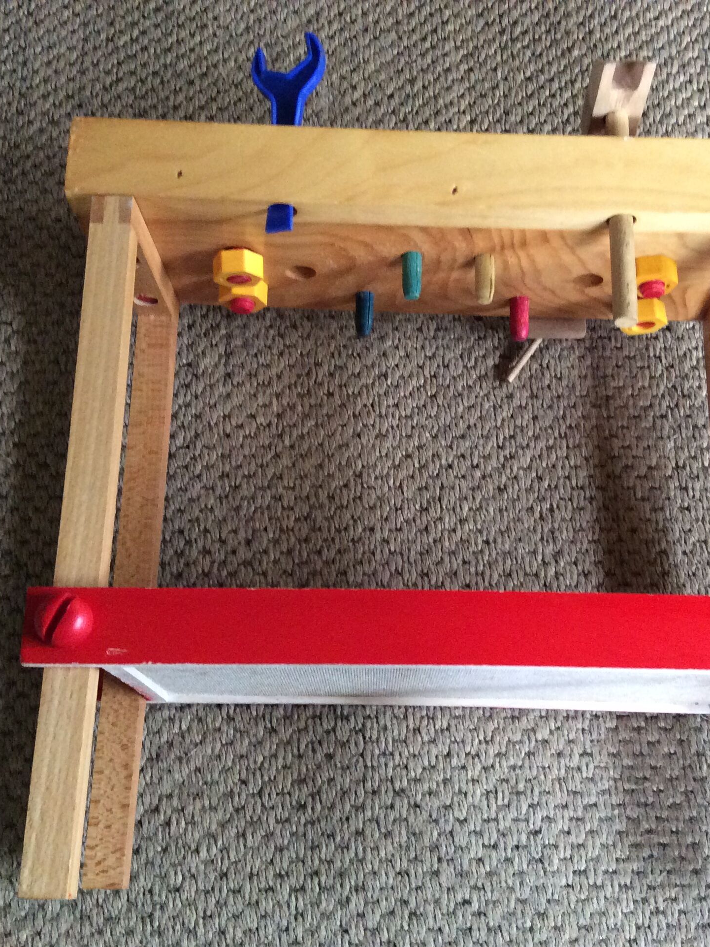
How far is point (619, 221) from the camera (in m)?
0.725
